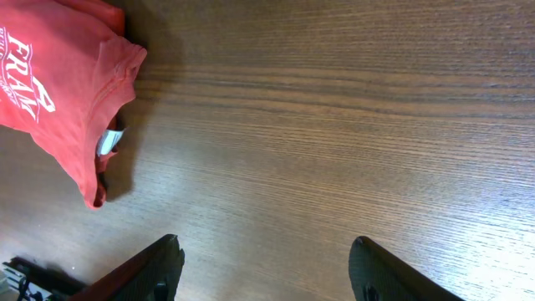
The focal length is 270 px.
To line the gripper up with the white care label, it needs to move 174 millimeters to the left.
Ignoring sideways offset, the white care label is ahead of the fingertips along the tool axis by 206 millimeters.
